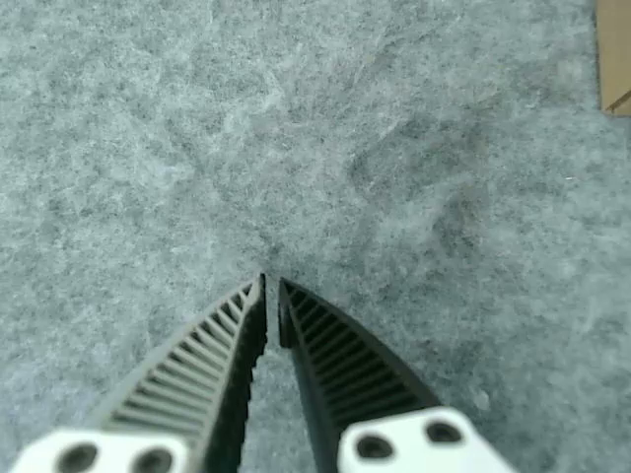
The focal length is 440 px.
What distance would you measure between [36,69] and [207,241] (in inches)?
3.54

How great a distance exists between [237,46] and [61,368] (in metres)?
0.122

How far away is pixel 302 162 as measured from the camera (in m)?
0.150

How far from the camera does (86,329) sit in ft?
0.462

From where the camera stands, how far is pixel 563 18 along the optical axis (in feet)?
0.528

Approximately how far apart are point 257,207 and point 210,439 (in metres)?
0.084

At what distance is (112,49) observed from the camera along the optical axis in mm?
160

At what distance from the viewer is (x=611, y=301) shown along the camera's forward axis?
14.0 cm

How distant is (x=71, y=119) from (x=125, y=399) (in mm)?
112

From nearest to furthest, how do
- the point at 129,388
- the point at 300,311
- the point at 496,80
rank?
the point at 129,388, the point at 300,311, the point at 496,80

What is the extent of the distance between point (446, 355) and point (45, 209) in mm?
138

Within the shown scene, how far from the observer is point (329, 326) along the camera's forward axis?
110 millimetres

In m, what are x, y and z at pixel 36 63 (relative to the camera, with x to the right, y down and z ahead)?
(-0.099, -0.064, 0.160)

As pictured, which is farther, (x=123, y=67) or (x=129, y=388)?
(x=123, y=67)

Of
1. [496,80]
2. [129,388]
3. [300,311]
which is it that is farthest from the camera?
[496,80]

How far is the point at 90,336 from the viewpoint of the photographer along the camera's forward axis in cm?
14.0

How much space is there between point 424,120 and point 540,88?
0.141ft

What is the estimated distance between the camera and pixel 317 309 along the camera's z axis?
4.57 inches

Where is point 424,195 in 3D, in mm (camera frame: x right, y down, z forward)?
(36, -15, 147)

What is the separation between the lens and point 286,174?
14.9 centimetres

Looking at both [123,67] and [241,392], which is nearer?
[241,392]

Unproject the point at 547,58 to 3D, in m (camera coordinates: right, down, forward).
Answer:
(0.082, -0.065, 0.158)

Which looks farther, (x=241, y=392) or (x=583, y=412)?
(x=583, y=412)
